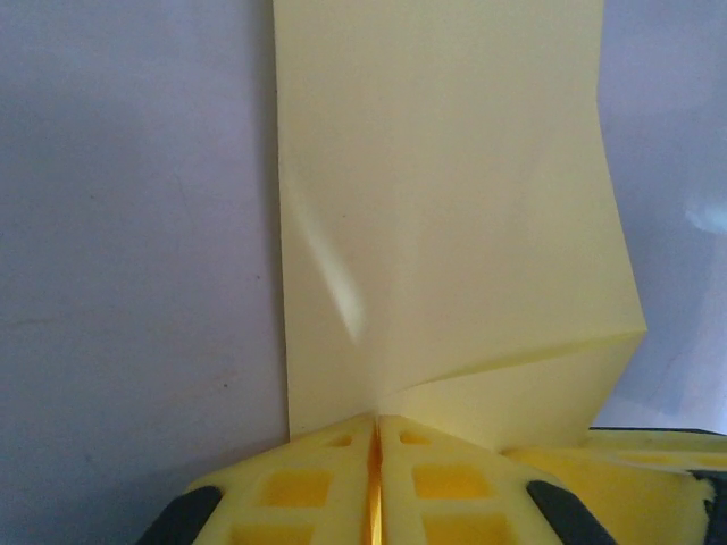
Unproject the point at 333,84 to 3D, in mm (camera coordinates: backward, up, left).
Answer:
(-74, 31, 5)

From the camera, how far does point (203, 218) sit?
0.066 meters

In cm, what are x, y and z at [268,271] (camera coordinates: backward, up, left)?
(-7.4, 0.0, 1.6)

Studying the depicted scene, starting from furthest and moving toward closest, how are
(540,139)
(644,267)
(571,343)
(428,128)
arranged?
(644,267) > (571,343) > (540,139) > (428,128)

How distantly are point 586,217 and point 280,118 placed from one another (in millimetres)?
96

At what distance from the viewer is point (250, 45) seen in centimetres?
6.5

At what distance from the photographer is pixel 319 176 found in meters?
0.075

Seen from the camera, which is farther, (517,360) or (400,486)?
(517,360)

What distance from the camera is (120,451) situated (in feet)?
0.212

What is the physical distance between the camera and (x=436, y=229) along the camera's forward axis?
9.3 centimetres

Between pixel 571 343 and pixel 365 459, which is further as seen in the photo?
pixel 571 343

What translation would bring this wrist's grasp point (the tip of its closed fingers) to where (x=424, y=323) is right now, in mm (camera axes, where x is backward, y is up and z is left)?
(-2, 24, -11)

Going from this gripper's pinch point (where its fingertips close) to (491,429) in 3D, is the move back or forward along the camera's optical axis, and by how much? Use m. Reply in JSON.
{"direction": "forward", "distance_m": 0.025}

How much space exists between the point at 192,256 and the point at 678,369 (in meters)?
0.222

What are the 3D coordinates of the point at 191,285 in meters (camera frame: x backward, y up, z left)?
(-0.067, -0.002, 0.026)

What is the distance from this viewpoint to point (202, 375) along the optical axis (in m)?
0.070

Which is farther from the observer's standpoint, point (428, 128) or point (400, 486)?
point (428, 128)

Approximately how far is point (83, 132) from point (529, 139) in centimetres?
9.1

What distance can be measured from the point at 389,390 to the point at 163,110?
0.066 meters

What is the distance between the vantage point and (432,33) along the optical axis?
0.084 meters

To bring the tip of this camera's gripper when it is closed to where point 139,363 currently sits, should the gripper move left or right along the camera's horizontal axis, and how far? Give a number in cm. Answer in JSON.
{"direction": "left", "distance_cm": 3.4}

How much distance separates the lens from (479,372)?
110 mm

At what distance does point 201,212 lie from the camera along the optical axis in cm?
6.5

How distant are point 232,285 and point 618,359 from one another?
14.4 cm

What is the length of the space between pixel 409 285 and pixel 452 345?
0.069 ft

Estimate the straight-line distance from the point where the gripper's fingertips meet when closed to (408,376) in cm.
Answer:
1.5

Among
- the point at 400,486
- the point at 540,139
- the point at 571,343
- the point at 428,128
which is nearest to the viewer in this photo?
the point at 400,486
